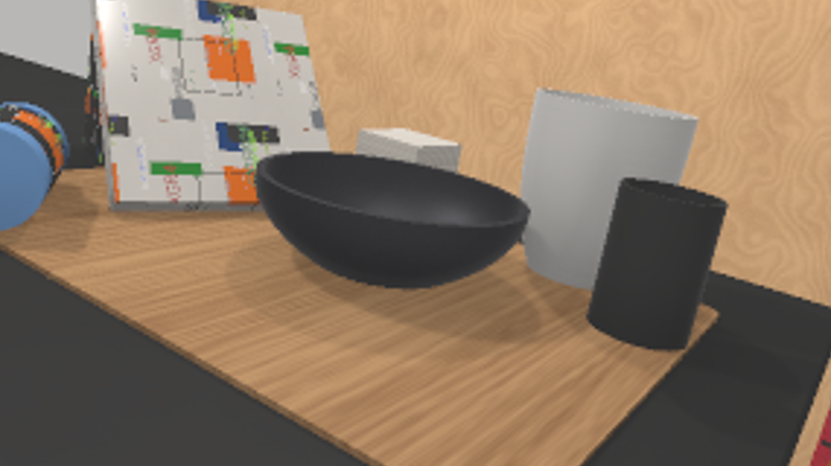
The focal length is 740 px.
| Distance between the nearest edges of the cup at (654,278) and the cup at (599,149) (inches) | 0.5 |
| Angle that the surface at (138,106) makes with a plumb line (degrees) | 40 |
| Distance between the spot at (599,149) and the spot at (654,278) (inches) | 3.2 |
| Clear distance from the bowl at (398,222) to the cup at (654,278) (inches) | 1.5 |
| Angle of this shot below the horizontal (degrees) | 16 |
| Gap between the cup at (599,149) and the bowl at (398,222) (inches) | 0.4 |
